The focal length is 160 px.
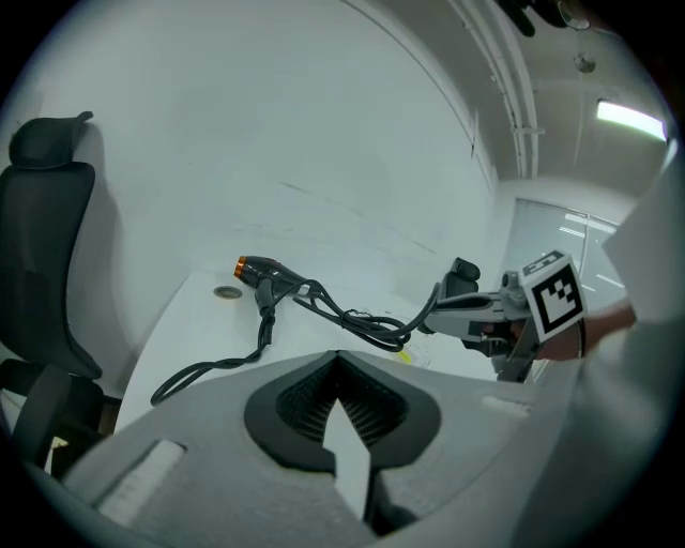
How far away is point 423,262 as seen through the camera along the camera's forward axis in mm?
964

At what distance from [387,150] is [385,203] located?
235mm

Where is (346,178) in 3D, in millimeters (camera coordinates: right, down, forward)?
(17, -338, 528)

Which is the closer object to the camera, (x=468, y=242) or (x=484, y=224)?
(x=468, y=242)

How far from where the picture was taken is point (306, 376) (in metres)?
0.074

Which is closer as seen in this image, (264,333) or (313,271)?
(264,333)

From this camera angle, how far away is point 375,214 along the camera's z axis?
25.50 inches

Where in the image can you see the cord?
(343, 316)

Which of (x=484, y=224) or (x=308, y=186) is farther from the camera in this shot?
(x=484, y=224)

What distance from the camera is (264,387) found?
5.8cm

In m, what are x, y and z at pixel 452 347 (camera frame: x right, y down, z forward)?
(0.329, 0.222, 0.400)

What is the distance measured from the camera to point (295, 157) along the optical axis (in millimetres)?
421

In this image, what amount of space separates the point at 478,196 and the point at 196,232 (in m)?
2.118

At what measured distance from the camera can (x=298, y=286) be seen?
1.405 feet

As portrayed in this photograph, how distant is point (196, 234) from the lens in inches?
13.73

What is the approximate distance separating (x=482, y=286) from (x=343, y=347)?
249.6 centimetres

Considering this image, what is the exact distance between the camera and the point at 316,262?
22.71 inches

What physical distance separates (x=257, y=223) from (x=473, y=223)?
184.3cm
